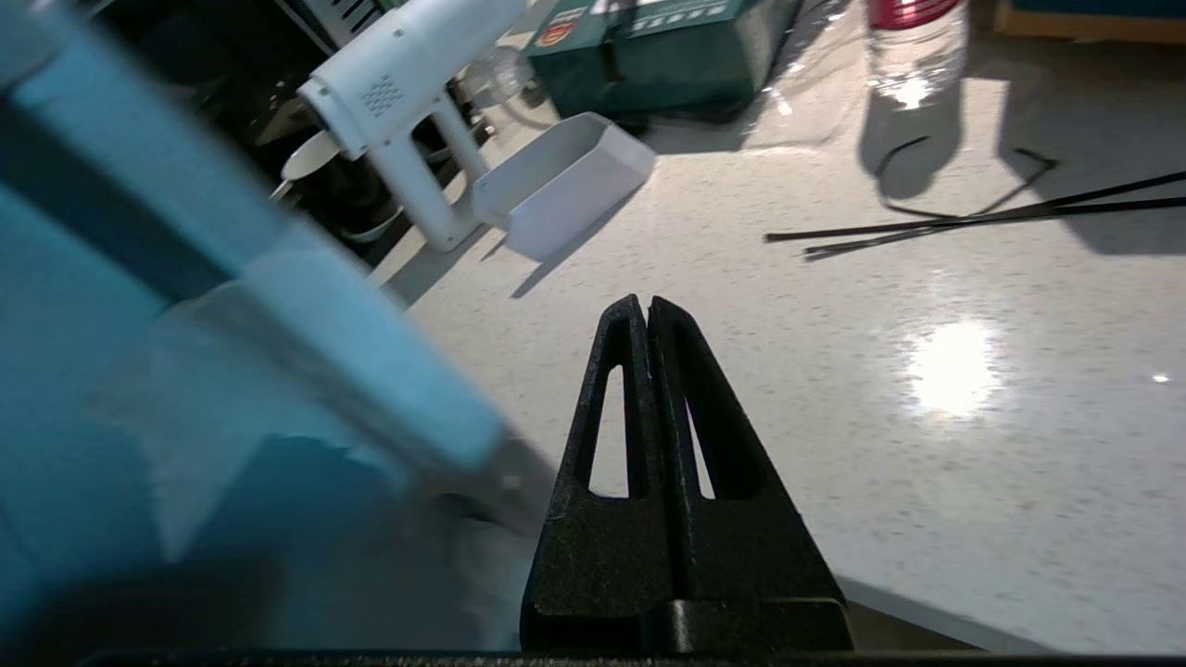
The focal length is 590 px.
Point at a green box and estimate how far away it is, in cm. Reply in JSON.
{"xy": [673, 54], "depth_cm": 50.9}
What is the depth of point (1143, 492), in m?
0.250
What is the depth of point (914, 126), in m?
0.431
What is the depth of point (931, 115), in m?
0.430
